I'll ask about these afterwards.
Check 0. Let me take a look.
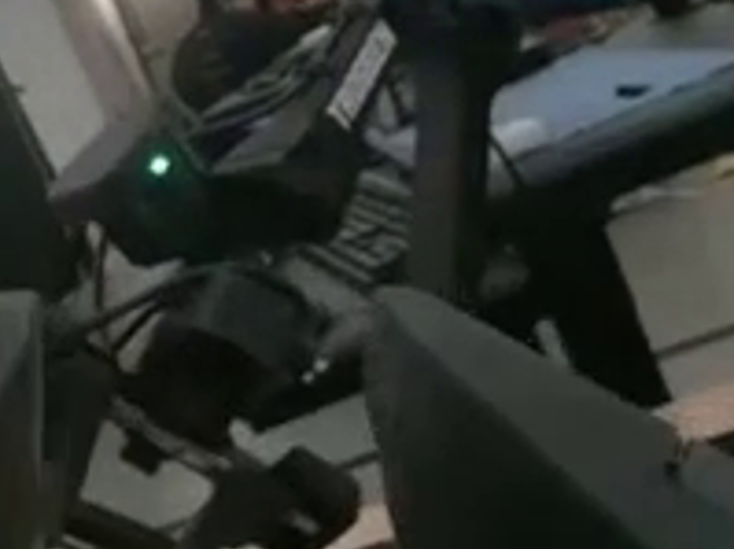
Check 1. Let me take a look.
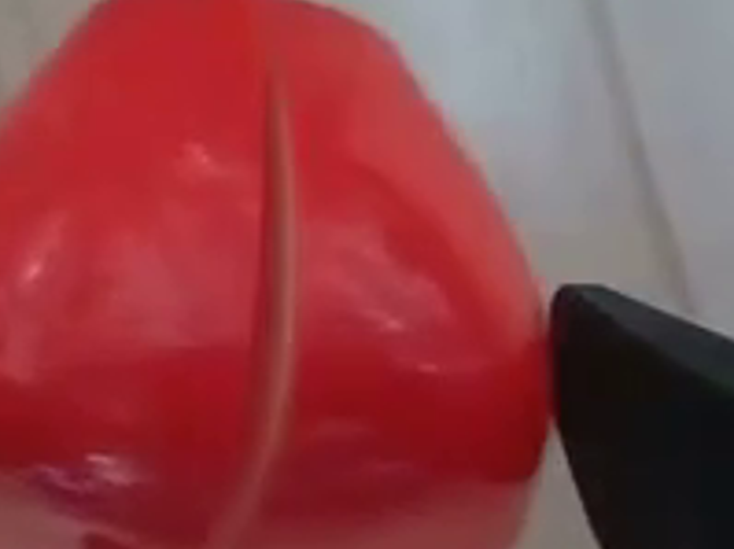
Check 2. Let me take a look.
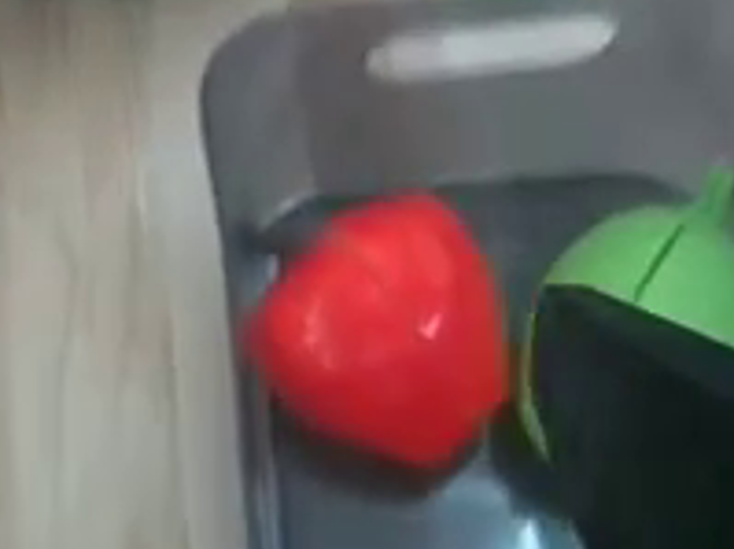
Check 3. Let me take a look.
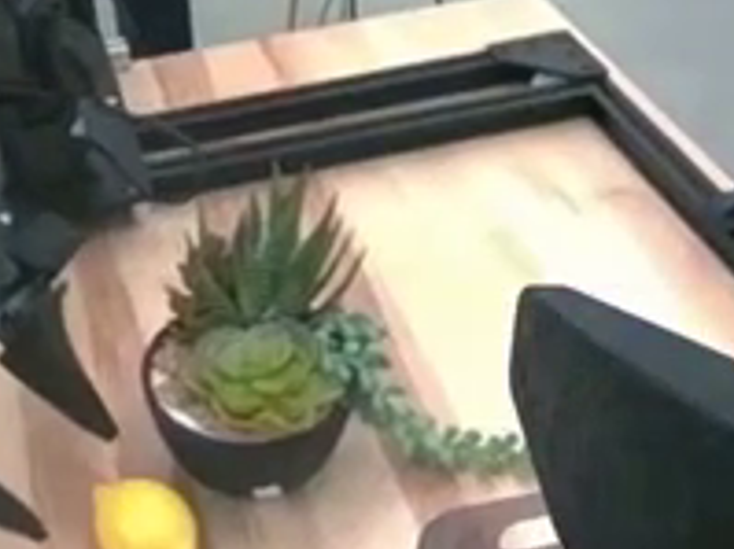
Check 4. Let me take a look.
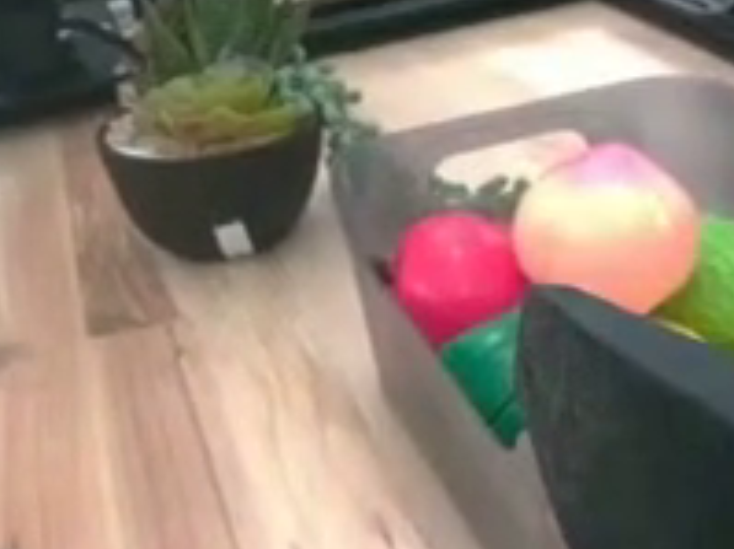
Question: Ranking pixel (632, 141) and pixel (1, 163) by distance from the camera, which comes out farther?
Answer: Of the pair pixel (632, 141) and pixel (1, 163), the one farther out is pixel (1, 163).

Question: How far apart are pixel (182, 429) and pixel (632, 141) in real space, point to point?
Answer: The actual distance between pixel (182, 429) and pixel (632, 141) is close to 7.4 inches.

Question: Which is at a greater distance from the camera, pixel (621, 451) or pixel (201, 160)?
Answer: Of the two, pixel (621, 451) and pixel (201, 160), the farther is pixel (201, 160).

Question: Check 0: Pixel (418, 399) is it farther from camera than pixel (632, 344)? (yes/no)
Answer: No

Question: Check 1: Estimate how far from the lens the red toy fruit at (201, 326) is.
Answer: As far as I can tell, the red toy fruit at (201, 326) is 3.5 inches from the camera.

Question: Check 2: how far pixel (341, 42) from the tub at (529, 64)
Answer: The actual distance between pixel (341, 42) and the tub at (529, 64) is close to 2.0 inches.

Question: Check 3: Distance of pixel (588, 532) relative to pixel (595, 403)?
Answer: Pixel (595, 403) and pixel (588, 532) sit about 0.4 inches from each other.

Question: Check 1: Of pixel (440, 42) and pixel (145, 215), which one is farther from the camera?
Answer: Of pixel (145, 215) and pixel (440, 42), the one with the larger depth is pixel (440, 42).

